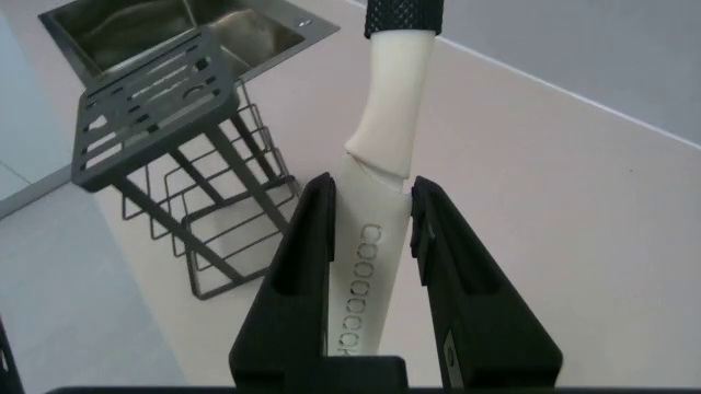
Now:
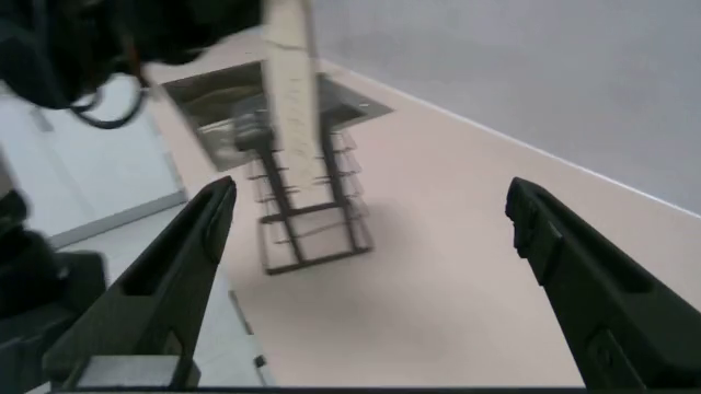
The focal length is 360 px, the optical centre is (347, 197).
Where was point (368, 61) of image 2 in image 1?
out of view
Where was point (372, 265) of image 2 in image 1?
hidden
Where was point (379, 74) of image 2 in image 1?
out of view
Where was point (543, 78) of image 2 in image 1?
out of view
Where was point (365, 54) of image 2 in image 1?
out of view
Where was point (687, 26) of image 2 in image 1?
out of view
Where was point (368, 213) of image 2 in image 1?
hidden
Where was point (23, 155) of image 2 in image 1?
out of view
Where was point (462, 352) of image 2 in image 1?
out of view
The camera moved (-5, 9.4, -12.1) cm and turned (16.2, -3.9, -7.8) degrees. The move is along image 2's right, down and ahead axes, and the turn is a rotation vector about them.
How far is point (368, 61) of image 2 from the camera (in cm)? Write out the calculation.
Match in image 1: out of view, so can't triangulate
Estimated depth: about 100.6 cm
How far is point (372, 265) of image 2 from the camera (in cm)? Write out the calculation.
Match in image 1: hidden, so can't triangulate
Estimated depth: about 42.2 cm
